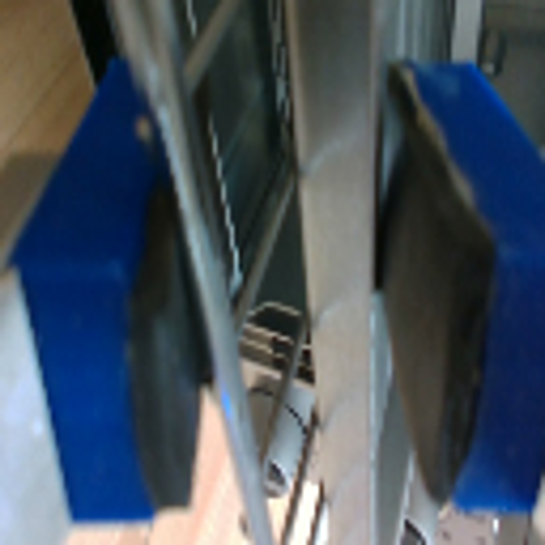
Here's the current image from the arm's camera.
Give me the depth of the spot at (227, 504). roughly 36.5 cm
Give me the depth of the spot at (270, 364). roughly 24.4 cm
Give me the depth of the spot at (278, 466). roughly 24.0 cm
Give me the depth of the spot at (517, 31). roughly 31.3 cm
Give me the depth of the spot at (283, 479). roughly 24.1 cm
Give me the depth of the spot at (274, 479). roughly 24.3 cm
